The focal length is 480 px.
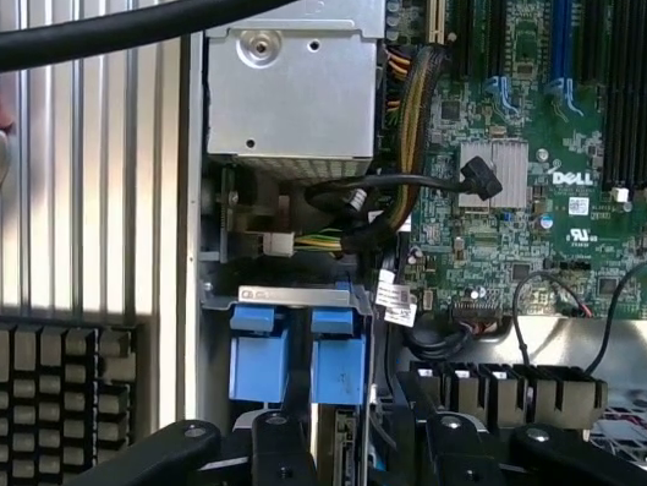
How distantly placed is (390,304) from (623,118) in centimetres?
20.4

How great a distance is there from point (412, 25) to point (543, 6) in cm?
8.7

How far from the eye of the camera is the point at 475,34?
12.49 inches

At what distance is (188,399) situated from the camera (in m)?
0.18

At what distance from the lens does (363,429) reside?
204 mm

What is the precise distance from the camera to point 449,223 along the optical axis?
32.8 cm

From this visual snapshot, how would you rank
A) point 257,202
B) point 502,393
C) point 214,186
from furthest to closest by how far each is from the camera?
1. point 502,393
2. point 257,202
3. point 214,186

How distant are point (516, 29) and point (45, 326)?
0.38m

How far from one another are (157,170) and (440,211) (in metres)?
0.21

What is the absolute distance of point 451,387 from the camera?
25.8 centimetres

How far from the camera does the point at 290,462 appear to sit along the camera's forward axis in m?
0.09

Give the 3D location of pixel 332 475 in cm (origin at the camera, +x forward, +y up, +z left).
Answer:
(20.0, -9.8, -0.4)

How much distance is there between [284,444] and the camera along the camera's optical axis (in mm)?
96

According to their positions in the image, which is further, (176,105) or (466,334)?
(176,105)

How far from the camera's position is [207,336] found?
18.9cm

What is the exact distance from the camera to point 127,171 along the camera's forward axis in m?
0.36

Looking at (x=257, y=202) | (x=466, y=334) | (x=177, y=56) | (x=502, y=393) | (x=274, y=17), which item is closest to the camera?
(x=274, y=17)

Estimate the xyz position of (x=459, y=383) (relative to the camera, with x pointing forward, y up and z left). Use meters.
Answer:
(0.255, -0.075, -0.072)

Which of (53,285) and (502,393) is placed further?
(53,285)

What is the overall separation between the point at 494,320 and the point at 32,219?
34.5cm

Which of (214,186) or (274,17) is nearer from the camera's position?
(274,17)

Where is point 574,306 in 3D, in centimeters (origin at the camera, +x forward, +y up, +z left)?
(32.6, -4.3, -17.0)

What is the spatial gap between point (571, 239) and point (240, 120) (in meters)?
0.25
